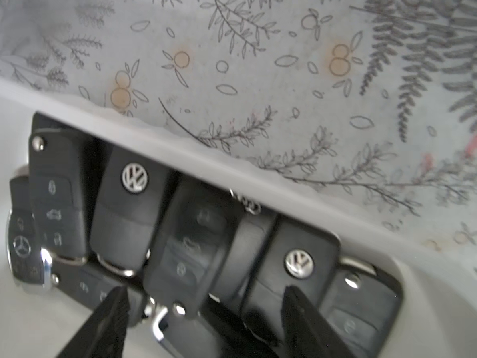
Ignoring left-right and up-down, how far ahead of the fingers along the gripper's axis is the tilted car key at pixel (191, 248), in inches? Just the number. 1.0
